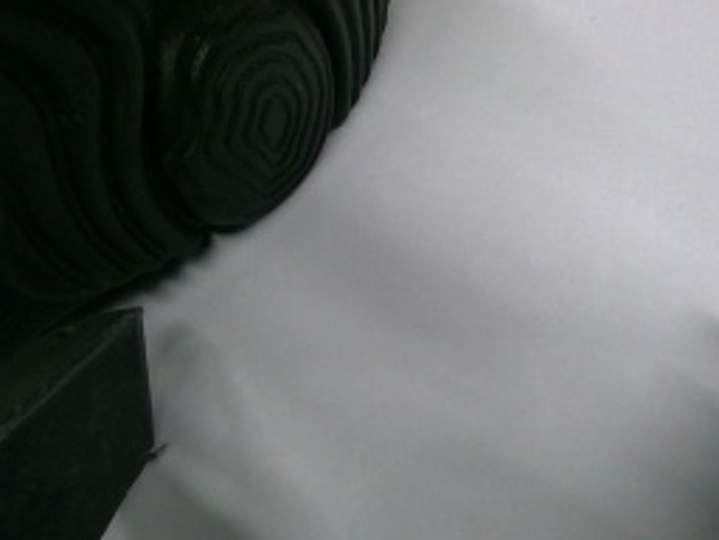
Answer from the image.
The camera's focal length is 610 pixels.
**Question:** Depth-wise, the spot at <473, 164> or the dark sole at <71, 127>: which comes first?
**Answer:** the dark sole at <71, 127>

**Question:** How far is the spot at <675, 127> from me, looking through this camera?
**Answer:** 0.124 m

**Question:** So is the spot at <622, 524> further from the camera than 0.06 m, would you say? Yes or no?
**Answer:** yes

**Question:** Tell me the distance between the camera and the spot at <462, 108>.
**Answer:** 0.128 m

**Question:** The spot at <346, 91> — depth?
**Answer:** 0.118 m

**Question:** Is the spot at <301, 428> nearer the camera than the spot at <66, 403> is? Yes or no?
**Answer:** no

